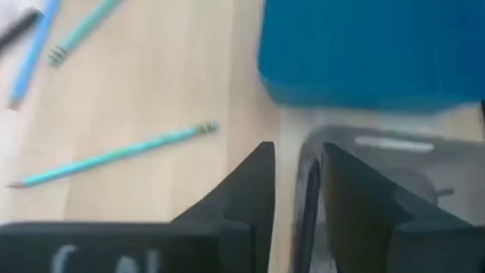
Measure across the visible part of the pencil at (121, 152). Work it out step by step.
True span ≈ 18.5 cm
Edges: (11, 187), (215, 124)
Span in pixels = √((215 - 11)² + (187 - 124)²) = 214 px
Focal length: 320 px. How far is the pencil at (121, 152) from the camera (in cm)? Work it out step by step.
Distance from the camera = focal length · true span / span in pixels = 320 · 18.5 / 214 = 27.7 cm
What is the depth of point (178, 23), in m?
0.331
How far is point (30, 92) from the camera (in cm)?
30.7
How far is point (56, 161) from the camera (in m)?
0.287
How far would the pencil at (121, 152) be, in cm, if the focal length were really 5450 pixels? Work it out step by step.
Distance from the camera = focal length · true span / span in pixels = 5450 · 18.5 / 214 = 471.1 cm
